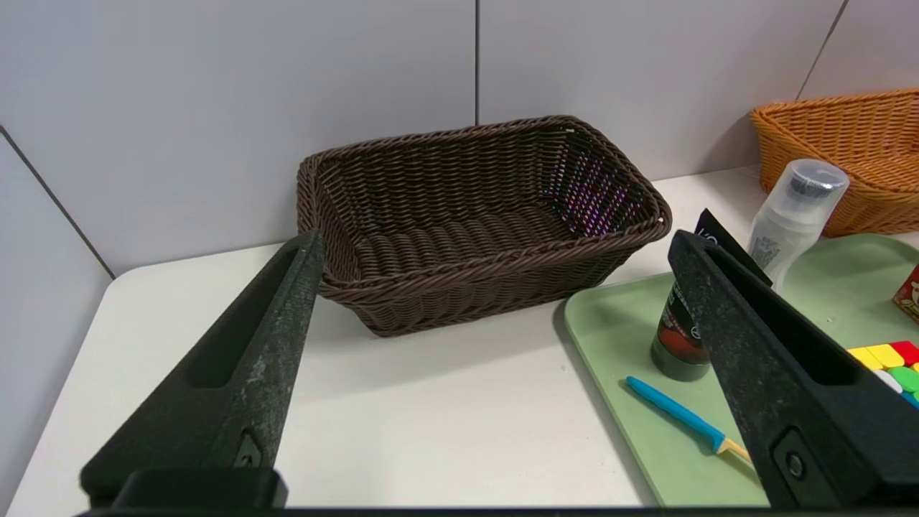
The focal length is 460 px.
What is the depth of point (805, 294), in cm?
43.2
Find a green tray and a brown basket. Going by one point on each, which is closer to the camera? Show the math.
Green tray: at (843, 281), depth ≈ 44.2 cm
Brown basket: at (479, 220), depth ≈ 51.6 cm
Depths: 44.2 < 51.6
Answer: green tray
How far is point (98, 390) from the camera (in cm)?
38.2
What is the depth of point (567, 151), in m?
0.492
